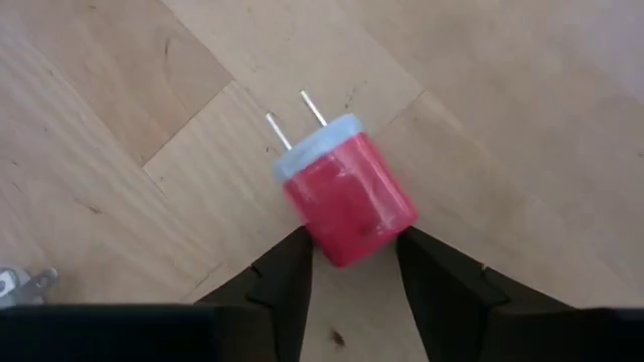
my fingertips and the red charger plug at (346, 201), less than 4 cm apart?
yes

